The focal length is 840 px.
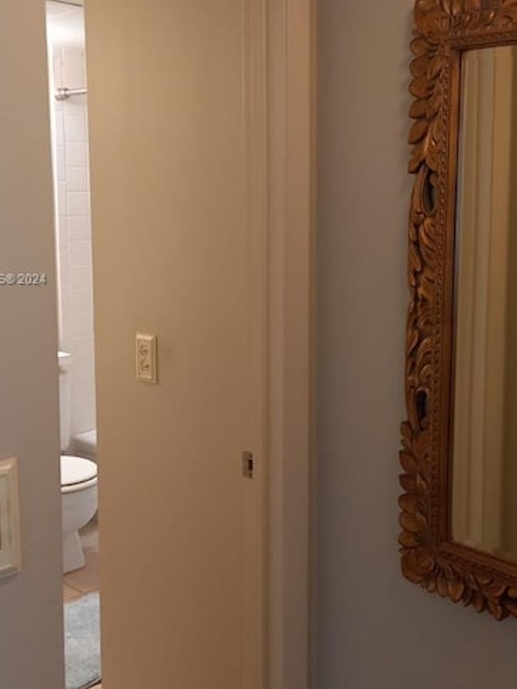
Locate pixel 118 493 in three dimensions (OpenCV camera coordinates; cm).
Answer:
(-40, 43, 252)

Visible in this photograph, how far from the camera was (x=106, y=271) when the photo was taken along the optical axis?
2424mm

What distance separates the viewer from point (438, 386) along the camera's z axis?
161 cm

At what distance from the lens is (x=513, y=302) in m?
1.50

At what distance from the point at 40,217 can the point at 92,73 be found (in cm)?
147

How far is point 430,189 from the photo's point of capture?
5.15ft

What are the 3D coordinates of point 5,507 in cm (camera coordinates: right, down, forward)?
(-30, 19, 104)

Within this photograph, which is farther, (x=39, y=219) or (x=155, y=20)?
(x=155, y=20)

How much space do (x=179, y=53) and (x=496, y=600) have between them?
1453 millimetres

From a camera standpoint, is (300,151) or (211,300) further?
(211,300)

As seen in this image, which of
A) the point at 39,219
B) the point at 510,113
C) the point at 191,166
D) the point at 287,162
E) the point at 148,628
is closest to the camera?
the point at 39,219

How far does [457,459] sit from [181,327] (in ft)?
2.83

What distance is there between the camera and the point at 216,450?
84.7 inches

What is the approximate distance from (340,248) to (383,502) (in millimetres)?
545

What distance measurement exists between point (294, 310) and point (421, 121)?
0.49 metres

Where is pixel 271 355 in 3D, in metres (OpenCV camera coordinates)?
(0.03, 0.02, 1.84)

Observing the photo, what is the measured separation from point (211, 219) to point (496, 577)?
1.05m

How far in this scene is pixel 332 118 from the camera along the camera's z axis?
5.78ft

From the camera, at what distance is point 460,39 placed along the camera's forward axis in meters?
1.47

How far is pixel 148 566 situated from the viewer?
245cm

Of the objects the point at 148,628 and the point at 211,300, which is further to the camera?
the point at 148,628

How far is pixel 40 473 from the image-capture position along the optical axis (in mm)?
1081

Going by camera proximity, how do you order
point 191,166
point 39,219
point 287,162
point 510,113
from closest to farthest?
point 39,219, point 510,113, point 287,162, point 191,166
